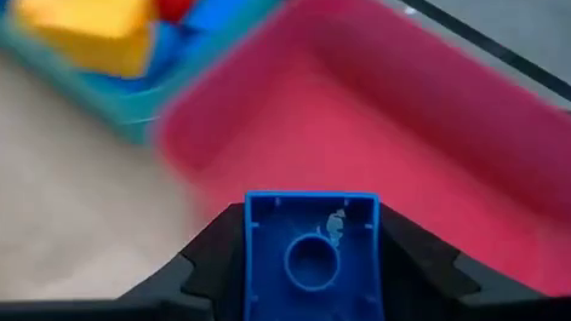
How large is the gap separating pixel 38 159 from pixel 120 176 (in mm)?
45

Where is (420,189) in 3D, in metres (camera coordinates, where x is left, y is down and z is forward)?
(-0.073, 0.016, 0.219)

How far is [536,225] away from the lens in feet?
0.70

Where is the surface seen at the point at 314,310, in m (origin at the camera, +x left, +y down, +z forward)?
(-0.007, 0.034, 0.091)

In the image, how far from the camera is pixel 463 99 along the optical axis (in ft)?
0.62

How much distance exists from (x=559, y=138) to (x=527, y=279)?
76 millimetres

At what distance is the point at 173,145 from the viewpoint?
0.16 m

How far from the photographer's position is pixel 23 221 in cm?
18.7

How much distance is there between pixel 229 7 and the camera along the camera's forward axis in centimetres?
21.5

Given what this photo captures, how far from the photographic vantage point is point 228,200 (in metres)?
0.20

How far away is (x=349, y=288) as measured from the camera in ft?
0.30

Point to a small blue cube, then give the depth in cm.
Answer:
(312, 261), 9.4 cm

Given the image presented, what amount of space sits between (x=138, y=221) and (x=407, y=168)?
14.7 cm

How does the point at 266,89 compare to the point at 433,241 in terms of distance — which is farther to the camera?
the point at 266,89

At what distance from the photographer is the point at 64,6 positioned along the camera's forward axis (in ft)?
0.54

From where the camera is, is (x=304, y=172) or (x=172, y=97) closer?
(x=172, y=97)

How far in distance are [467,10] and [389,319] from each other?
5.415ft

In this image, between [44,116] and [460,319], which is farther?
[44,116]
